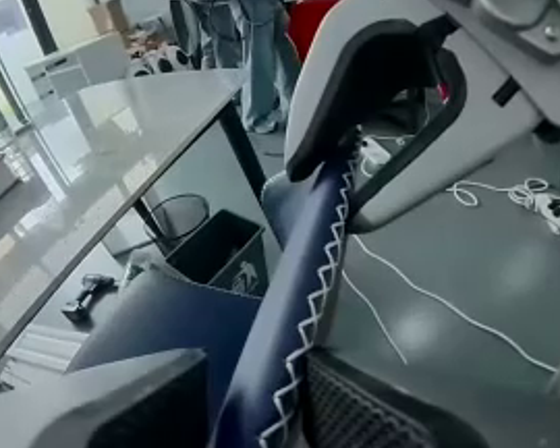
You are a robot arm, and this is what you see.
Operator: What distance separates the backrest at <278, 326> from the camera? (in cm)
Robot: Roughly 11.0cm from the viewpoint.
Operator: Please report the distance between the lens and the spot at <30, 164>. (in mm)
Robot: Close to 477mm.
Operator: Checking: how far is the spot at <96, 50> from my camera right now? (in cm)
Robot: 242.1cm or so.
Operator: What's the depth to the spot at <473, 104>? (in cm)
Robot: The camera is 10.8cm from the spot at <473, 104>.
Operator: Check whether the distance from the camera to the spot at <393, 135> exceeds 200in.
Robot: no
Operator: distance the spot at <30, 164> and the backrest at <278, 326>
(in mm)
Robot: The distance is about 611mm.
